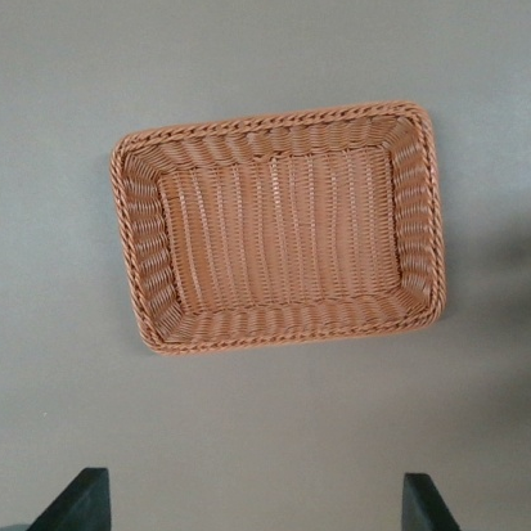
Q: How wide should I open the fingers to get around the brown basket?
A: 244 millimetres.
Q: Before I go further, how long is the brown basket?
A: 344 millimetres.
